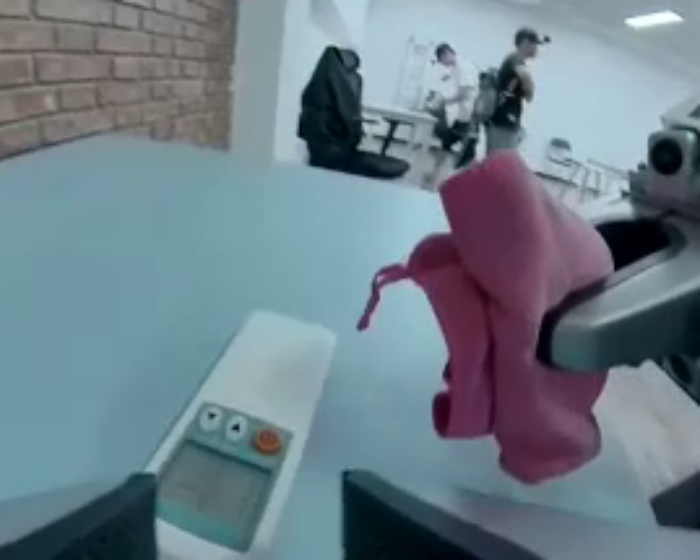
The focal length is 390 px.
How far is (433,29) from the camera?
4.450 meters

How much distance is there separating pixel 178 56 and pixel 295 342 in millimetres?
1094

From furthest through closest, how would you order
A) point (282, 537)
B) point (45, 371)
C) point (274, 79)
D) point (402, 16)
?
point (402, 16) > point (274, 79) > point (45, 371) > point (282, 537)

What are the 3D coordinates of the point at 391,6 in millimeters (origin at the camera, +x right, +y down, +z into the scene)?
(646, -3311, 4366)

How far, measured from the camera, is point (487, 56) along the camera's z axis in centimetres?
452.1

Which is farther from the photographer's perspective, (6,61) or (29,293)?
(6,61)

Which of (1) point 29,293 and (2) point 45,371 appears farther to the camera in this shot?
(1) point 29,293

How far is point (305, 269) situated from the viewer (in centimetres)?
35.2

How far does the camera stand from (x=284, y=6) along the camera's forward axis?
4.359ft

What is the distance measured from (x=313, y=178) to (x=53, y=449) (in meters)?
0.572

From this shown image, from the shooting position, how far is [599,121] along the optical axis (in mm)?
4670

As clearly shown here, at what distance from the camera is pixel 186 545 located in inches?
4.95

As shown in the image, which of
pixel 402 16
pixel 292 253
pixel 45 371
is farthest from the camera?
pixel 402 16

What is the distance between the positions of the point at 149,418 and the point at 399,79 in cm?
525.7

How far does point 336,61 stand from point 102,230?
7.871 ft

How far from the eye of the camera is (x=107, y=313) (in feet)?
0.757

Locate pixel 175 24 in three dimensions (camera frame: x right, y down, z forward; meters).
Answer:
(-0.449, -0.723, 0.909)

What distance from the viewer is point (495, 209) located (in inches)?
5.68

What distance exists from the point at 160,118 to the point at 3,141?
1.793ft

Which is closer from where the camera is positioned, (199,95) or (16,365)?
(16,365)

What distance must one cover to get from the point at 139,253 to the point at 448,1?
5.392 metres

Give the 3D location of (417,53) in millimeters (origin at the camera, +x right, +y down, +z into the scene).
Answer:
(923, -2750, 4570)

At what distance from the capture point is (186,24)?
965 millimetres
